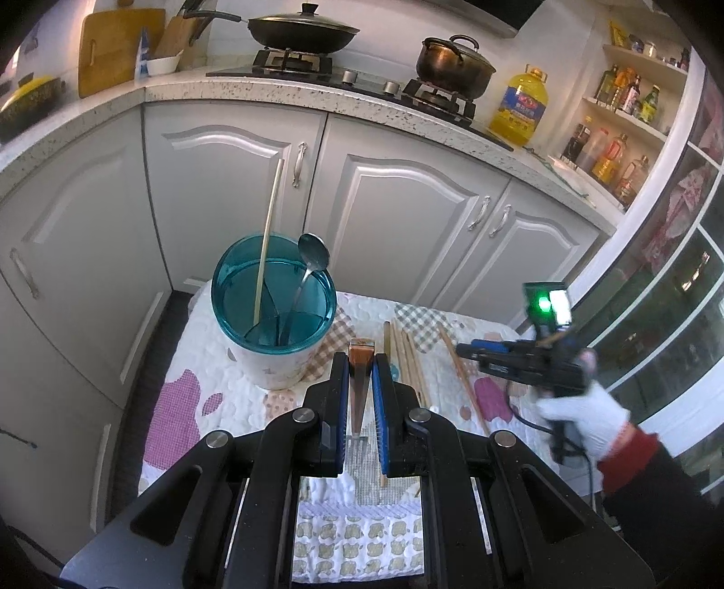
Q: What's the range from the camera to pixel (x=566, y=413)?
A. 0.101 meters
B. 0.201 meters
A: B.
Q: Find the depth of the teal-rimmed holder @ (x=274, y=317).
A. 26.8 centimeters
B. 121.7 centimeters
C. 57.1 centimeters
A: A.
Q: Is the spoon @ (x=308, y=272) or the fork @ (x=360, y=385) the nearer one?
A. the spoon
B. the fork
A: B.
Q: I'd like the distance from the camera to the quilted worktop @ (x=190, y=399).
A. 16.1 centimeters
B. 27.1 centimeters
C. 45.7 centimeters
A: B.
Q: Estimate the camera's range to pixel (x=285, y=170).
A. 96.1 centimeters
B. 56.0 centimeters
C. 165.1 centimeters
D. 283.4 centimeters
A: B.
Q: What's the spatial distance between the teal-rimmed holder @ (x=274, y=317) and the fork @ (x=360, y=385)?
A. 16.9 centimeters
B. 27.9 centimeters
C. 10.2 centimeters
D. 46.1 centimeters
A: A.
